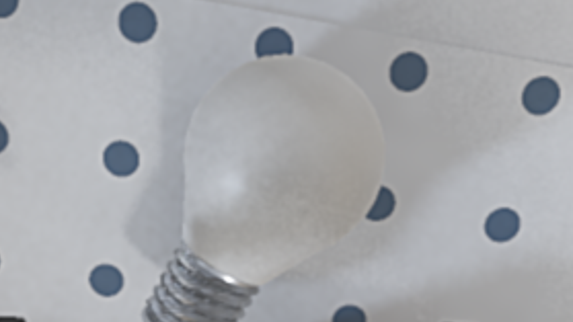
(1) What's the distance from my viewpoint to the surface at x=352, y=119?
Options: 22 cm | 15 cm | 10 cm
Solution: 15 cm
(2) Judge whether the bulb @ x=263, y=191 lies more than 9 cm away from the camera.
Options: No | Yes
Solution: Yes
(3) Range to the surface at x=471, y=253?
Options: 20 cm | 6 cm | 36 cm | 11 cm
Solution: 20 cm
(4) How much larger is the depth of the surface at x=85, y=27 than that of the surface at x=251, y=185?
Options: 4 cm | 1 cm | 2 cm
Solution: 4 cm
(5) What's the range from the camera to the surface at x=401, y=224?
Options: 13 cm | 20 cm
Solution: 20 cm
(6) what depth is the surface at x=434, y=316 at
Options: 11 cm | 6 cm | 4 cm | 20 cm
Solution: 20 cm
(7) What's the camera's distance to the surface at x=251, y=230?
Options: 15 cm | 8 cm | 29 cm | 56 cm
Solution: 15 cm
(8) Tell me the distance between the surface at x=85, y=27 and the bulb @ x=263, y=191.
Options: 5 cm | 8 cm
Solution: 8 cm
